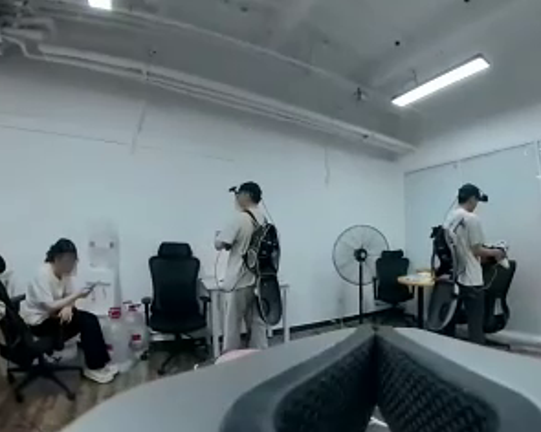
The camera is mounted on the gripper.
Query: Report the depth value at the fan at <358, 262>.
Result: Roughly 3.37 metres
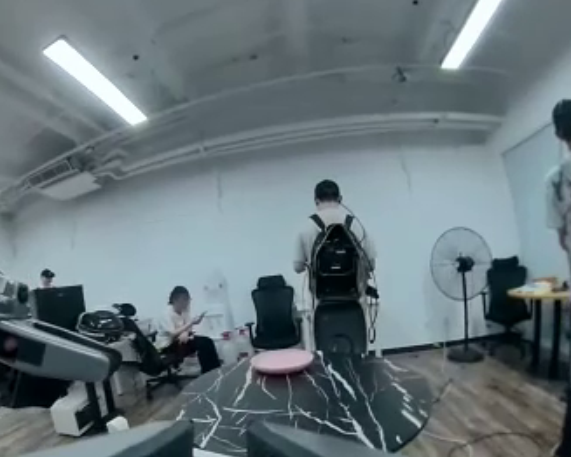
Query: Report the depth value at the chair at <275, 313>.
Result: Roughly 2.92 metres
